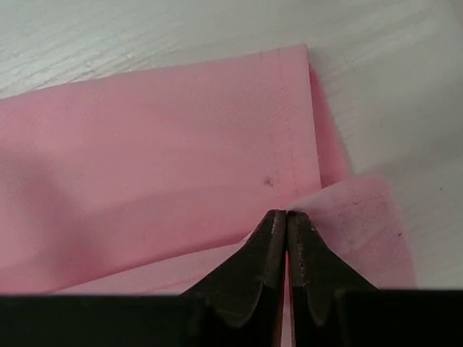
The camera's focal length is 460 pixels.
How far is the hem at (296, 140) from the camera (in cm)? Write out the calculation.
Actual size ≈ 5.7 cm
Edges: (283, 48), (304, 194)
Size in the image = sqrt((304 - 283)^2 + (194 - 48)^2) = 148 px
Depth = focal length * actual size / size in the image = 460 * 5.7 / 148 = 17.7 cm
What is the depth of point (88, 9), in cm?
17.4
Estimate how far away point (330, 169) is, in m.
0.183
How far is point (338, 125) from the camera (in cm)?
18.4
